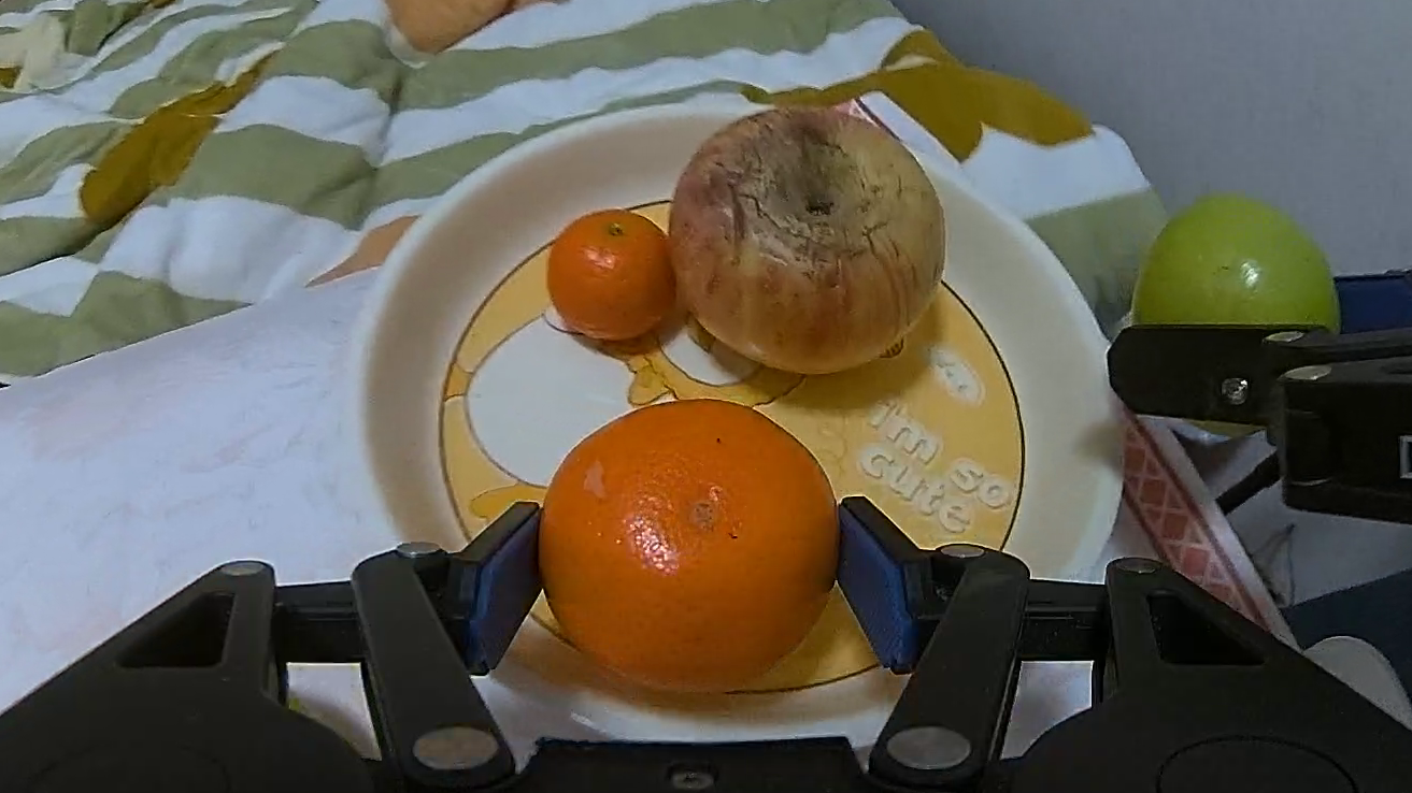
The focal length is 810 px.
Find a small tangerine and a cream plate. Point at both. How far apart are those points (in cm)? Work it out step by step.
Small tangerine: at (610, 274), depth ~ 21.4 cm
Cream plate: at (395, 296), depth ~ 20.4 cm
Offset across the image ~ 5.7 cm
Depth offset = 21.4 - 20.4 = 1.0 cm
Total distance = sqrt(offset across the image**2 + depth offset**2) = sqrt(5.7**2 + 1.0**2) = 5.8 cm
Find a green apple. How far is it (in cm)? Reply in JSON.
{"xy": [1231, 259], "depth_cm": 13.8}
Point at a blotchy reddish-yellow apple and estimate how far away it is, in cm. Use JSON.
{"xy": [808, 233], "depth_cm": 18.6}
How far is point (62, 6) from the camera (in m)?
0.71
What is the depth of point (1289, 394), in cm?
8.9
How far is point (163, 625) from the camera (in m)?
0.08
